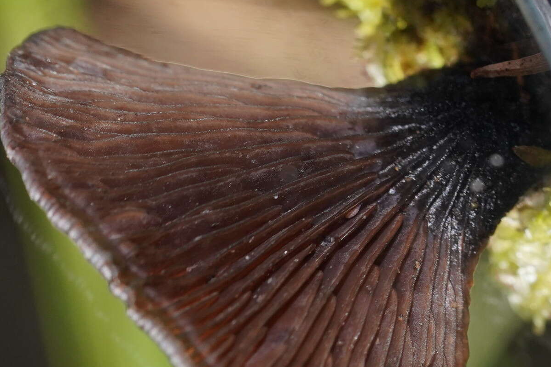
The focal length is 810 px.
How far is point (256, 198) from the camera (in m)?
0.037
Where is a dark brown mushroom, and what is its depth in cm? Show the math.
Position in the image: (282, 239)
Opposite edges: (11, 59), (463, 360)
Apparent size = √((463 - 11)² + (360 - 59)²) = 543 px
Actual size ≈ 2.6 cm
Distance = focal length · actual size / apparent size = 810 · 2.6 / 543 = 3.9 cm
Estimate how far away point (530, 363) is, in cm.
5.1
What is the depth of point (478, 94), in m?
0.043
